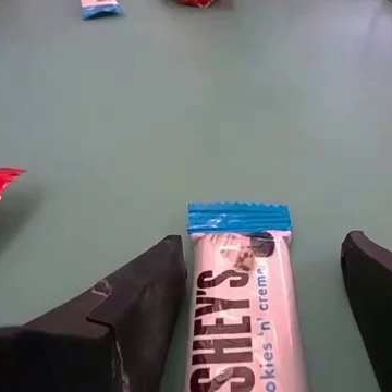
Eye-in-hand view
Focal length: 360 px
> How far must the arm move sideways so the gripper is aligned with the blue-and-white bar near (239, 299)? Give it in millimetres.
Left by 9 mm
> Tell me the distance from the camera to the blue-and-white bar near (239, 299). Give it in millimetres.
Approximately 95 mm
